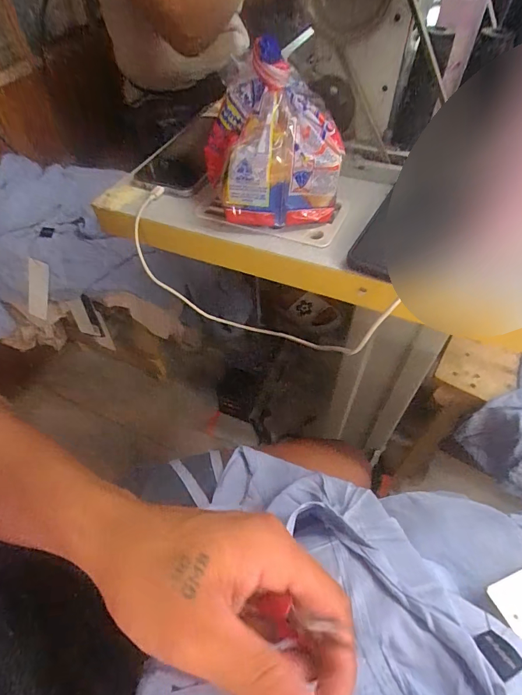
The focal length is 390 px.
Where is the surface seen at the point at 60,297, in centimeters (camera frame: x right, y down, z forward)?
(-39.7, -9.9, 76.3)

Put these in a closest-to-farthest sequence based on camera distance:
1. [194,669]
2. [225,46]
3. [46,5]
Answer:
1. [194,669]
2. [225,46]
3. [46,5]

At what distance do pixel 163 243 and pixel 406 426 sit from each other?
0.80 m

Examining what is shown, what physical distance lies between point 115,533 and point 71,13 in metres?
1.01

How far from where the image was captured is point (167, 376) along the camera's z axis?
1.17 metres

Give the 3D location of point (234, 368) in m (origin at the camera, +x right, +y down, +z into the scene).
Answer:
(-0.078, 0.061, 1.137)

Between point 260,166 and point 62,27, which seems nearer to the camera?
point 260,166

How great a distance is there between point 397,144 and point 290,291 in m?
0.62

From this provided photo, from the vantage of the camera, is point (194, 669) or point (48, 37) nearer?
point (194, 669)

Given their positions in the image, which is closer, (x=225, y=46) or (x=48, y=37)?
(x=225, y=46)

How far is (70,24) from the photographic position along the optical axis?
80.6 cm

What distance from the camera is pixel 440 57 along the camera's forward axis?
0.40 m

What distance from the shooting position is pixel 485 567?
0.33 metres

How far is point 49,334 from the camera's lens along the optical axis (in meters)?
0.96

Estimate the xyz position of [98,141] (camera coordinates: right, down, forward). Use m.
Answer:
(-0.390, -0.496, 0.926)

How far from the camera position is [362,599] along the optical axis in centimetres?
28.2

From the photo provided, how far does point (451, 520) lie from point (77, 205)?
0.83 metres

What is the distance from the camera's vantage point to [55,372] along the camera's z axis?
1184 millimetres

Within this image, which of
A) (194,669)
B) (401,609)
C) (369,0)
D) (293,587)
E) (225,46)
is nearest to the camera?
(194,669)

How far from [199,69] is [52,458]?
735mm

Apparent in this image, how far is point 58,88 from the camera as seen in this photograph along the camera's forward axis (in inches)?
32.03

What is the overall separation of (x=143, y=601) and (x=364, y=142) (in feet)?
1.73

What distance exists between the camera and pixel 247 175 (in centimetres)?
34.6
